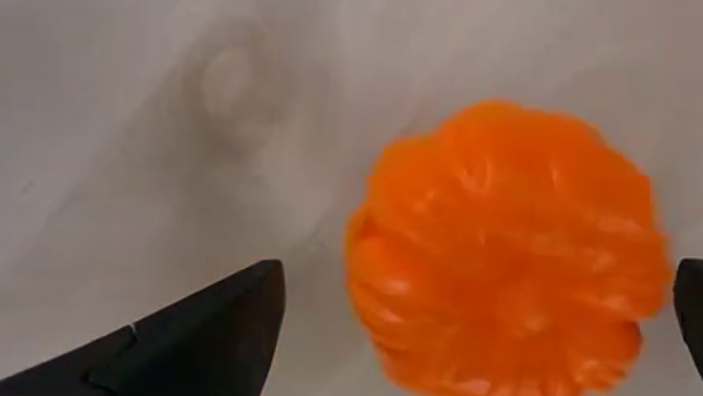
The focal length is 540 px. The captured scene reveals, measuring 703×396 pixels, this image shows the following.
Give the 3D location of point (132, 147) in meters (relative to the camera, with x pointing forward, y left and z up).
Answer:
(0.117, 0.045, 0.011)

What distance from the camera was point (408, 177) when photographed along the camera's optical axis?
0.083m

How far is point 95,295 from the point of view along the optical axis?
12.0 cm

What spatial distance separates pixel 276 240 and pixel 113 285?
36 mm

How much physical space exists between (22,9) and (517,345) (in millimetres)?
117

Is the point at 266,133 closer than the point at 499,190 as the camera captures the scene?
No

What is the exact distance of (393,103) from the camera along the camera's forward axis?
110 mm

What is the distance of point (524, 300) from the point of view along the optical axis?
7.6cm

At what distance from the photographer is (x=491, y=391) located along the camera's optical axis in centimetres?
7.7

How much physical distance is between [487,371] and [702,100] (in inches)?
2.87

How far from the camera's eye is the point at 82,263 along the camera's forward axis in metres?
0.120

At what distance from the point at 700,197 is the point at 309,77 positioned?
8.4cm

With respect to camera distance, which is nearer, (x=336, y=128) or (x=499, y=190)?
(x=499, y=190)

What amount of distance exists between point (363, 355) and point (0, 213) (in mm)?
82

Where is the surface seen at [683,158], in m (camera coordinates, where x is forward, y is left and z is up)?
(0.103, -0.068, 0.008)

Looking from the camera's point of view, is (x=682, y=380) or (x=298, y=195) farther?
(x=298, y=195)

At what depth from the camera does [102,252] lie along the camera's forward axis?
4.70 inches

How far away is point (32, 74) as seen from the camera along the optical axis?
0.119 m

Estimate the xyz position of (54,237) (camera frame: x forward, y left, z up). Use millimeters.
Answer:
(121, 62, -8)

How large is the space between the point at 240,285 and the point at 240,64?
0.047 m

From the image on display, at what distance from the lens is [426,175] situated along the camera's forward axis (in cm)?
8.1
